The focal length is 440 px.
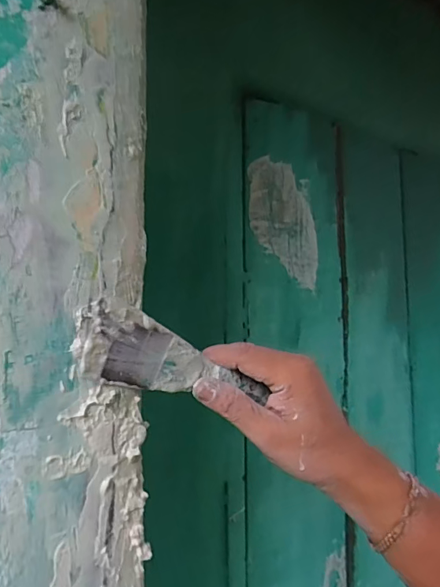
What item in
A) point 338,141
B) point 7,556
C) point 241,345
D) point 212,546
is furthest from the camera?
point 338,141

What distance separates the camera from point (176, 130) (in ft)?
2.00

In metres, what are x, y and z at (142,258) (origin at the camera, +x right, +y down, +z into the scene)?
(-0.050, -0.023, 0.289)

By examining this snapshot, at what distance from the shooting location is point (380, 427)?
0.78 m

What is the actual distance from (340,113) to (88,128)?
66.4cm

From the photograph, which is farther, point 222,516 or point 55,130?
point 222,516

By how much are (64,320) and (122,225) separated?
0.225ft

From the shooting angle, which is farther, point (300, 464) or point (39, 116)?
point (300, 464)

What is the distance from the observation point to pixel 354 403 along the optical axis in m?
0.74

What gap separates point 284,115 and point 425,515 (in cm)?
62.2

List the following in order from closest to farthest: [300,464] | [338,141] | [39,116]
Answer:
[39,116], [300,464], [338,141]

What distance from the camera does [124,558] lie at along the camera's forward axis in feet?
0.83

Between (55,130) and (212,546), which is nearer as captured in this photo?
(55,130)

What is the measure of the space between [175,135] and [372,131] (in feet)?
1.51

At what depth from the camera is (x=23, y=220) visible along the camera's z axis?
9.65 inches

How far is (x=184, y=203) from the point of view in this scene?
2.014 feet

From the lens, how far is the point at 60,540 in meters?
0.24

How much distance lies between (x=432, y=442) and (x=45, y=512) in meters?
0.85

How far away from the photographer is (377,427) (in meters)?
0.78

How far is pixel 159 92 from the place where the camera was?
0.60m

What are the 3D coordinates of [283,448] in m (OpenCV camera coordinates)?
(0.041, 0.100, 0.287)

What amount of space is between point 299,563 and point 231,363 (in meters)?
0.50

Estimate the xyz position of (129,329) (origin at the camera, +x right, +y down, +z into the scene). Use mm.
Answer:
(-55, 22, 270)
